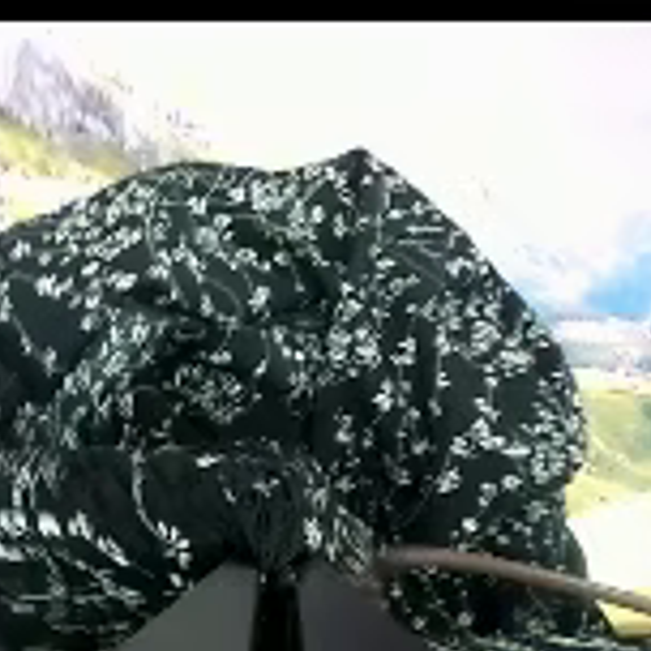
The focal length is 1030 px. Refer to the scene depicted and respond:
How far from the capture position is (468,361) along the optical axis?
0.48 m

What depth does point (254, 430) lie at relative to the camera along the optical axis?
1.467ft

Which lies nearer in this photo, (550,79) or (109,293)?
(109,293)

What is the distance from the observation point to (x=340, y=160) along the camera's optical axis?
52.9cm

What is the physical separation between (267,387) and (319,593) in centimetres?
30.2

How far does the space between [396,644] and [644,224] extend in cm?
57.6

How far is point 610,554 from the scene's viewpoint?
0.57m

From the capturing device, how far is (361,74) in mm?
582

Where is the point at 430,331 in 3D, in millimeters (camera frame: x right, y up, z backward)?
(48, -3, -473)

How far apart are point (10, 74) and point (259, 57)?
136 millimetres

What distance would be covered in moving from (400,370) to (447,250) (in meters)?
0.09

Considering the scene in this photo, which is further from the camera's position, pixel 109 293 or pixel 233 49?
pixel 233 49

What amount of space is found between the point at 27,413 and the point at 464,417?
0.619 ft

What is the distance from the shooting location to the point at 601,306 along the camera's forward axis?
0.62m

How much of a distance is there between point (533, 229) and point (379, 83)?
0.12 m

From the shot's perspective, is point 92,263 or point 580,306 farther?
point 580,306

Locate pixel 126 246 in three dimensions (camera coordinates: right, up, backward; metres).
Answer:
(-0.079, 0.032, -0.411)

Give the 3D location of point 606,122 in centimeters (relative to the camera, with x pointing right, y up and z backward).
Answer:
(17.5, 12.7, -66.8)

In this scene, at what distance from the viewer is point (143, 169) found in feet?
1.63

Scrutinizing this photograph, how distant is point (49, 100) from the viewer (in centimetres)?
48.1

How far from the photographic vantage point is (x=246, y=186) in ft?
1.55
